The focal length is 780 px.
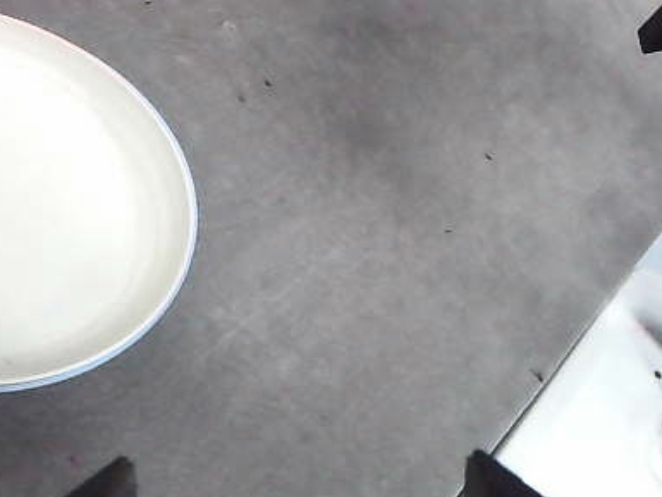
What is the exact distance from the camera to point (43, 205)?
0.361 m

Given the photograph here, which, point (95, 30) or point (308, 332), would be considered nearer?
point (308, 332)

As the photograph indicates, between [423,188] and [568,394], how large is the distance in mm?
159

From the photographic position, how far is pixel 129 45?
46.2 cm

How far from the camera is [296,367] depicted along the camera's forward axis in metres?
0.414

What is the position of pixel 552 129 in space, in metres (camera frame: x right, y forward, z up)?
(0.167, 0.604, 0.089)

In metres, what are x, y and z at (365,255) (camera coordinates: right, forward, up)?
(0.021, 0.469, -0.004)

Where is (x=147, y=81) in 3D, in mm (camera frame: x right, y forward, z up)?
(-107, 456, 97)

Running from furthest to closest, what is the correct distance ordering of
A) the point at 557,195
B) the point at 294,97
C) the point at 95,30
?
the point at 557,195 > the point at 294,97 > the point at 95,30

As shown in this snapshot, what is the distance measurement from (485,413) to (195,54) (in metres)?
0.277

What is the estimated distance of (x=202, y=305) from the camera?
0.406 m

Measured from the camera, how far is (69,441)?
1.130 ft

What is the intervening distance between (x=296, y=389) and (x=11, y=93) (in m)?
0.202

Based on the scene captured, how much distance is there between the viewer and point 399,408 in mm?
429

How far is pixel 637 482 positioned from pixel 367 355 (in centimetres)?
18.5

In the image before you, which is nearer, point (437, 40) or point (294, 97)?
point (294, 97)

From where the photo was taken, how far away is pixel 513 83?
61.1cm

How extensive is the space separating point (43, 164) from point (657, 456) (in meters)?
0.396

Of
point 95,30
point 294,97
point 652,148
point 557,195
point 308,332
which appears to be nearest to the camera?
point 308,332

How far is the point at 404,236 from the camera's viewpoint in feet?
1.606

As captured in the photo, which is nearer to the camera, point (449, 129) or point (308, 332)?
point (308, 332)

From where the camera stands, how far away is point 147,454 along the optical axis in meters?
0.357

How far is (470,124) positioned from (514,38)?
0.381 feet
